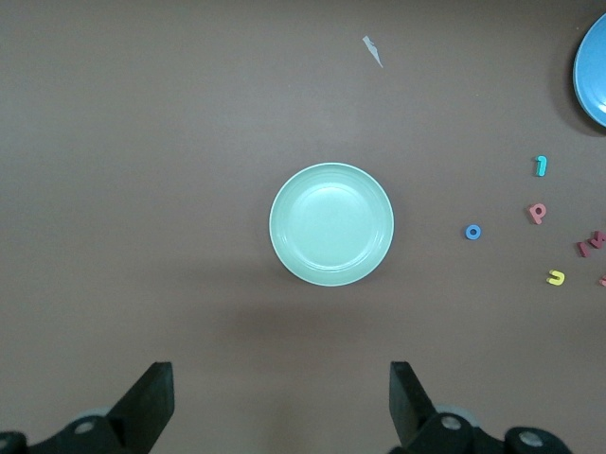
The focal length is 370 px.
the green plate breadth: 0.197 metres
